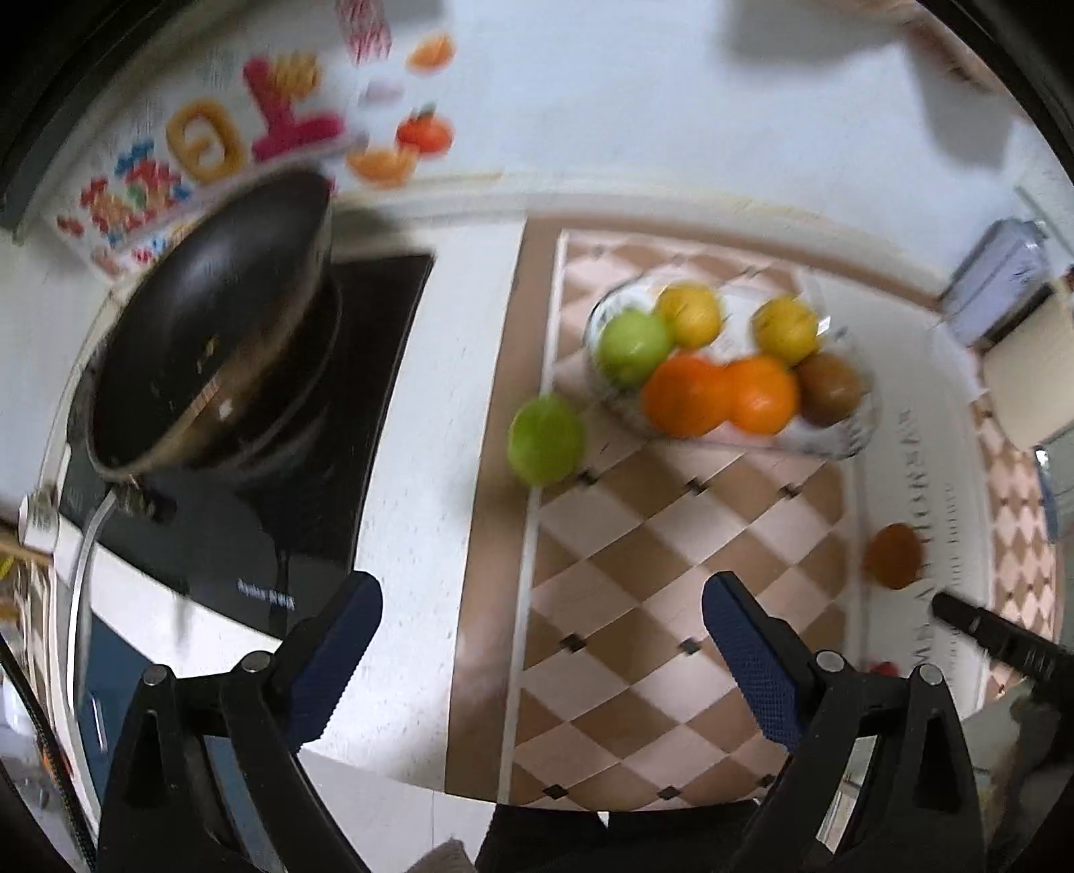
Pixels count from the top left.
Query: The loose green fruit seen at x=546, y=438 is where the black pan seen at x=209, y=336 has to end up. Which way does it move, left or right? Format: JSON
Result: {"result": "right"}
Query: Tell me which way the oval patterned fruit plate seen at x=843, y=440 should move sideways to be centred in the frame. Format: JSON
Result: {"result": "left"}
Query: Would the loose green fruit seen at x=546, y=438 be narrow enough for fingers opened to 3 centimeters? Format: JSON
Result: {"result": false}
